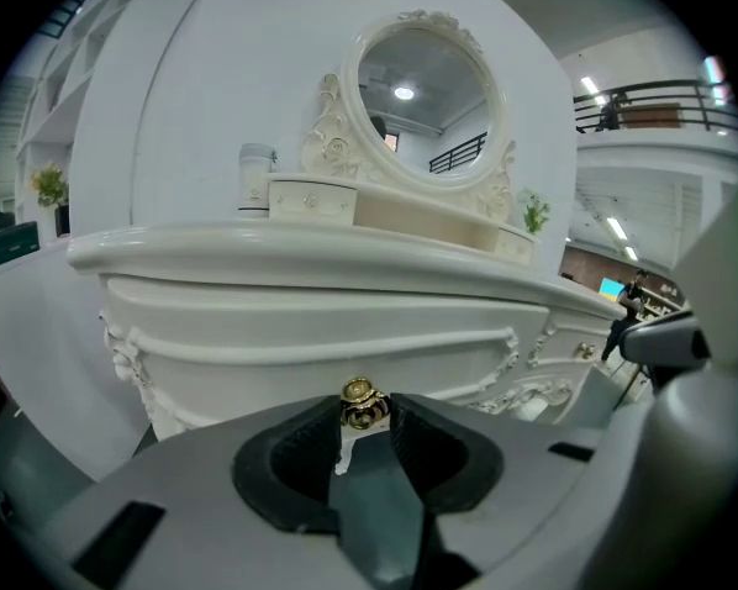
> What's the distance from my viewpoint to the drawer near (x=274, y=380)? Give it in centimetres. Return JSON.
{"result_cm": 9.7}
